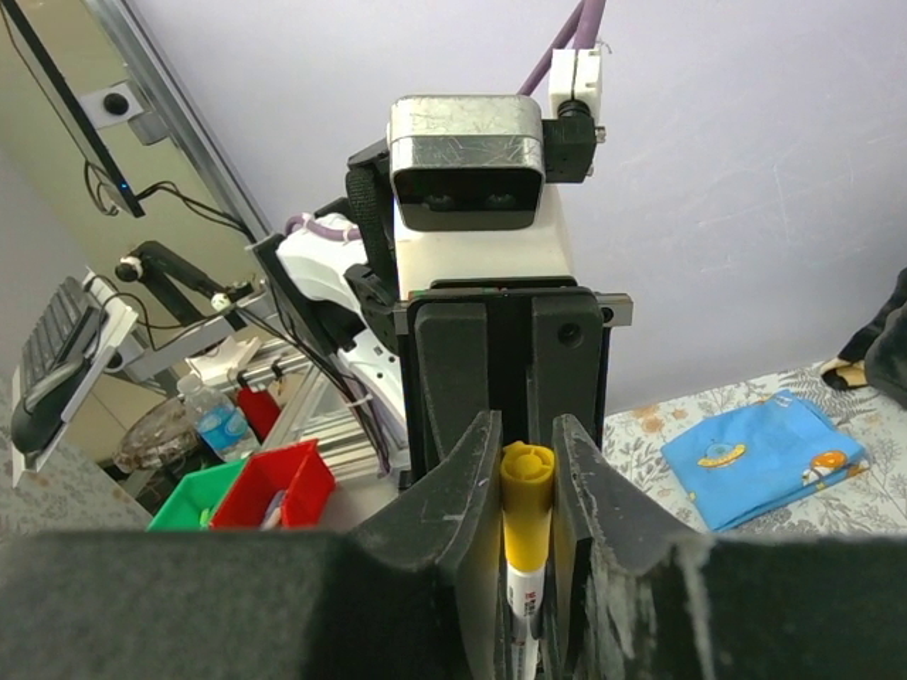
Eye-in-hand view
Operator: After a quarter turn counterclockwise, is the yellow cap near x=527, y=489 below or above the blue flat card near x=761, y=454?
A) above B) below
Robot: B
Operator: Where would you grab the blue flat card near x=761, y=454, its right or left side, to pull it in toward the middle of the image?
A) right B) left
Robot: B
